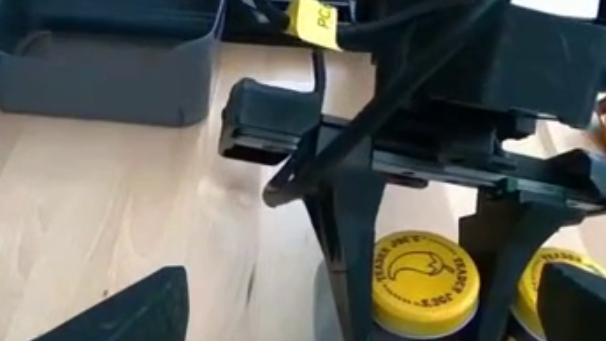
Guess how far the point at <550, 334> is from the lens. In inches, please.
4.0 inches
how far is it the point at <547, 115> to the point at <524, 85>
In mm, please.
12 millimetres
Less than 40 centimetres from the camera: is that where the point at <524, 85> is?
yes
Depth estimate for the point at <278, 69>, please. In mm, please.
543 millimetres
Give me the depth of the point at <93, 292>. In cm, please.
34.6 centimetres
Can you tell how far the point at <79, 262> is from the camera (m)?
0.360 metres
